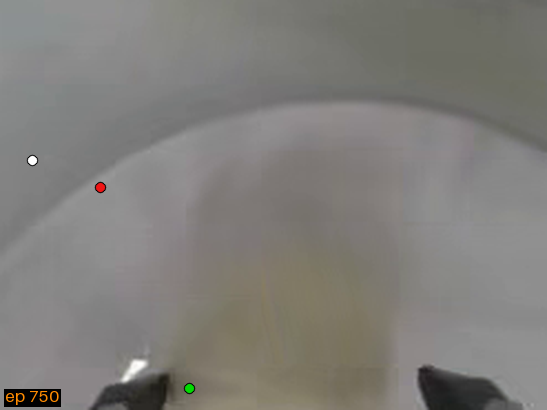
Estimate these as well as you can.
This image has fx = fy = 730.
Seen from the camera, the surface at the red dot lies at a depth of 223 mm.
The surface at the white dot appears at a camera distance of 240 mm.
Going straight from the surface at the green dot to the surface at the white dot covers 93 mm.
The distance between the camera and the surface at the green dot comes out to 249 mm.
